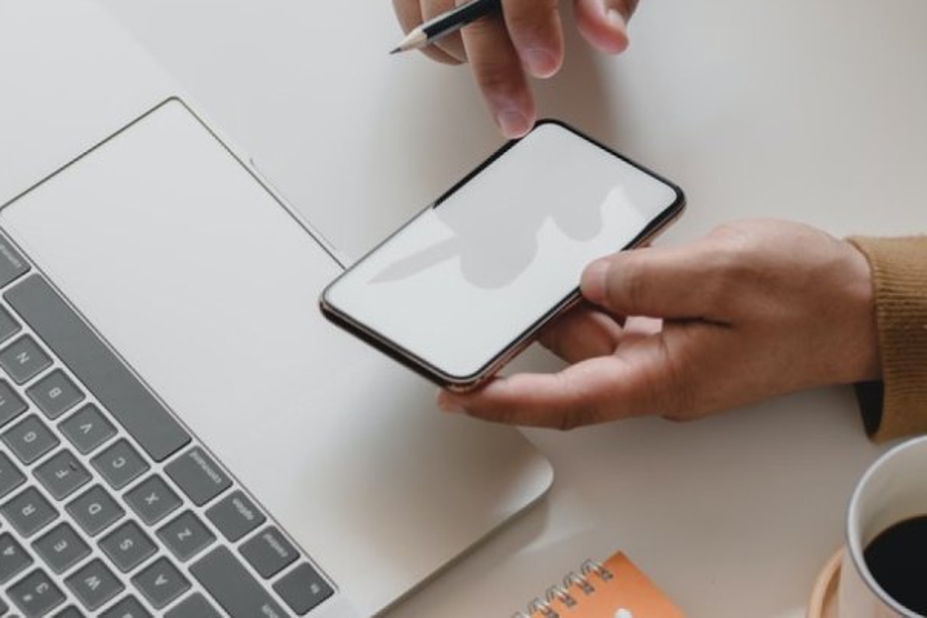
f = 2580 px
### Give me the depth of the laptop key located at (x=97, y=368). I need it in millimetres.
It's about 979 millimetres away.

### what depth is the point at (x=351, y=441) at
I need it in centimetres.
About 96.4 centimetres from the camera.

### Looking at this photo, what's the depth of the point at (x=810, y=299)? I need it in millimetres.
About 967 millimetres from the camera.

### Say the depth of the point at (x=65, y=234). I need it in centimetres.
101.7 centimetres.

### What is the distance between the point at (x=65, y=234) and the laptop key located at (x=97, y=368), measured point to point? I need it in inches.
I'd say 2.5 inches.

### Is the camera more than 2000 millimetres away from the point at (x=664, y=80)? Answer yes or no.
No

